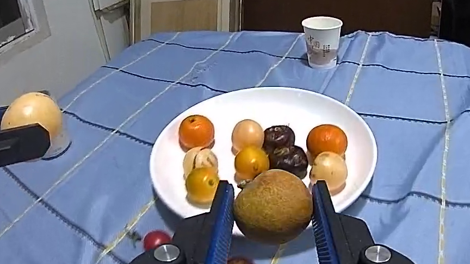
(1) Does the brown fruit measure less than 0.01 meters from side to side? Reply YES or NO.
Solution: NO
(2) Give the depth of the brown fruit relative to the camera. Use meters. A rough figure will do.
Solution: 0.11 meters
